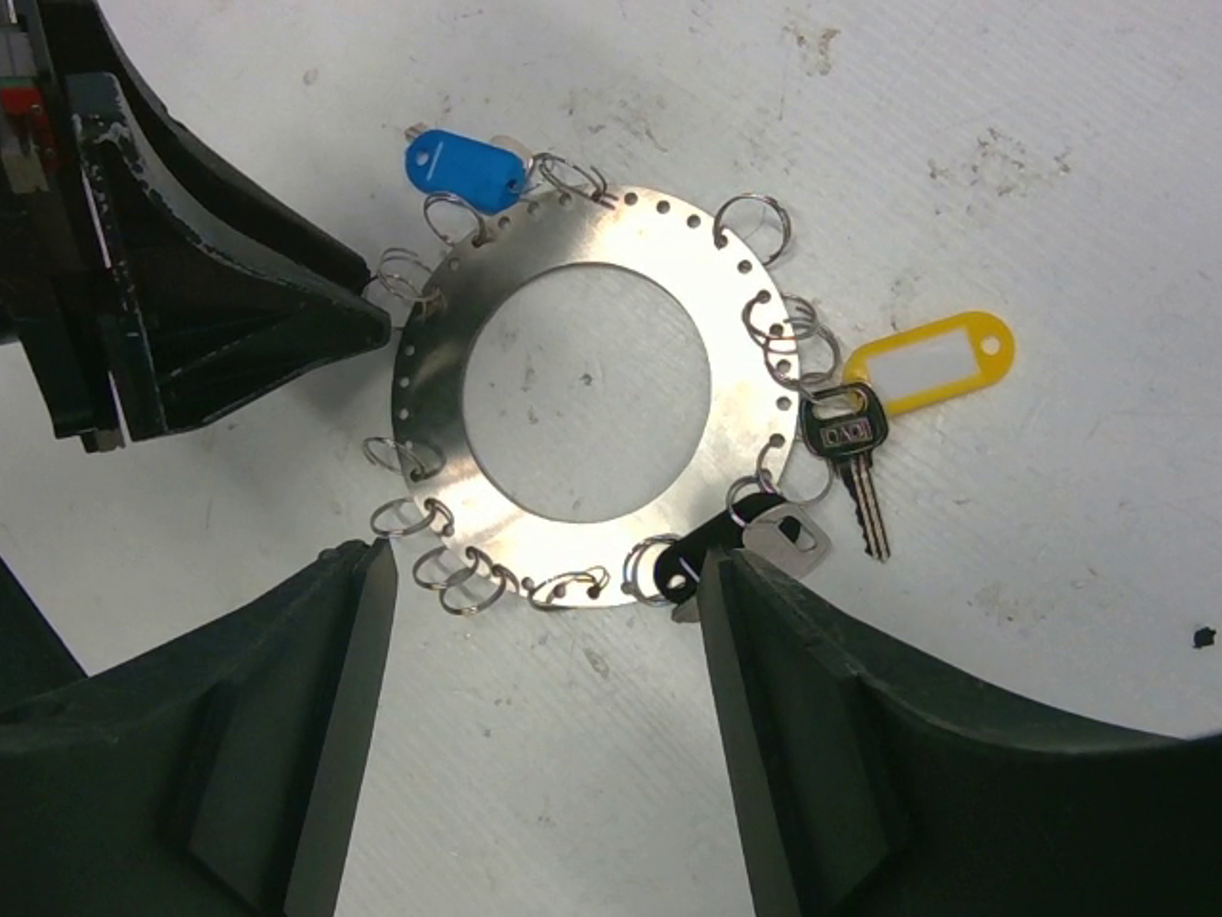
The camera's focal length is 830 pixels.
[request] Should a rope on the black-headed key near (x=848, y=440) be pulled rightwards to centre it in the frame?
[reply] No
[request] Would panning the wrist camera slightly right bring the yellow tag near (x=930, y=362) nearer the image centre?
[reply] Yes
